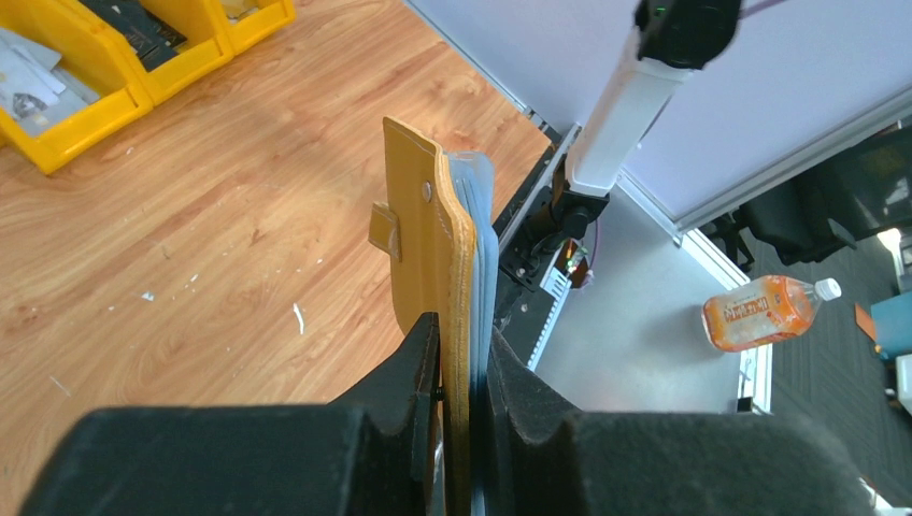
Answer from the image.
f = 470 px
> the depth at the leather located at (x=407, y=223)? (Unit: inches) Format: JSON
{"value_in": 6.4}
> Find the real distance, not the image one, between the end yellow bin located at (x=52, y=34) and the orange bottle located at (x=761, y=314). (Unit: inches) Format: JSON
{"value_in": 38.2}
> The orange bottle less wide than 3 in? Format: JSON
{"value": false}
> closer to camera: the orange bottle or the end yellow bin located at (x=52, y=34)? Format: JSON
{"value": "end yellow bin"}
